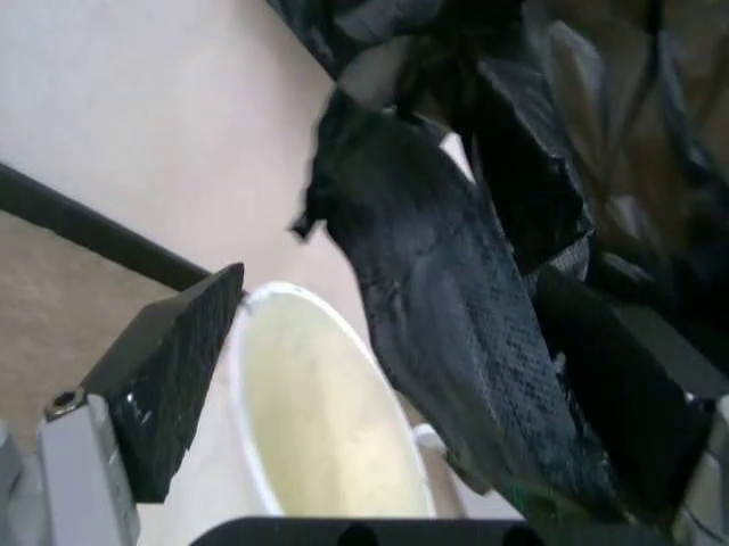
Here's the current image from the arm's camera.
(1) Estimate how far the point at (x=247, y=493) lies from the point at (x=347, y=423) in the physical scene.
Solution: Around 228 millimeters.
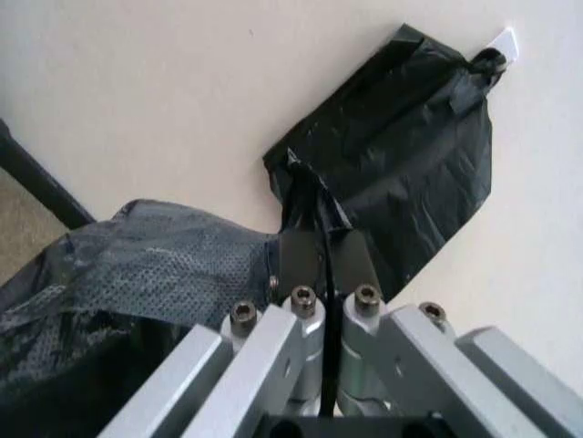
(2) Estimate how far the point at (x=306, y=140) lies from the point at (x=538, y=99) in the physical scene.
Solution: Around 438 millimeters.
